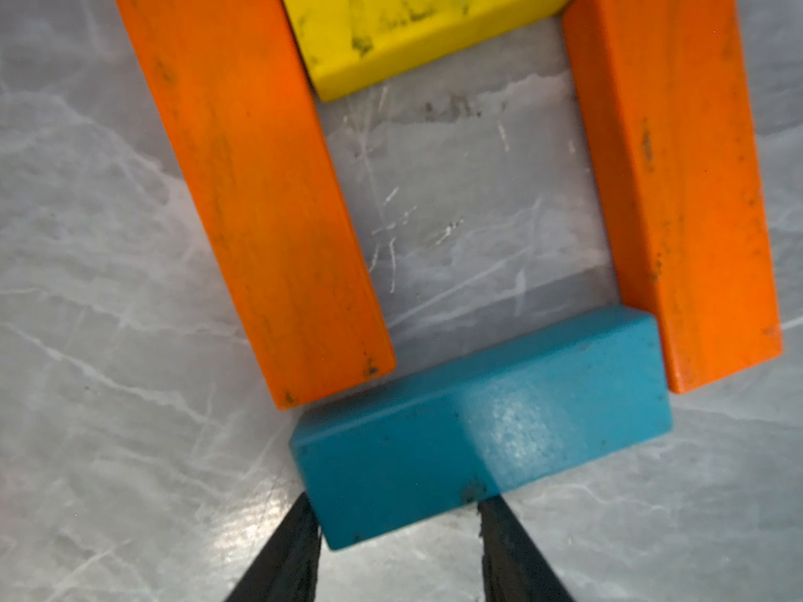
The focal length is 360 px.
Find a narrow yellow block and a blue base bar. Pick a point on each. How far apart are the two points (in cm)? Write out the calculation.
Narrow yellow block: pixel (364, 40), depth ~ 7.1 cm
Blue base bar: pixel (428, 444), depth ~ 8.3 cm
Offset in the image plane ~ 8.1 cm
Depth offset = 8.3 - 7.1 = 1.2 cm
Total distance = sqrt(offset in the image plane**2 + depth offset**2) = sqrt(8.1**2 + 1.2**2) = 8.2 cm
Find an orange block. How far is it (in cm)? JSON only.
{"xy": [656, 56], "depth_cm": 7.6}
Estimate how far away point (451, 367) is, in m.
0.09
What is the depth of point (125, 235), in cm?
8.6
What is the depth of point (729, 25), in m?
0.08
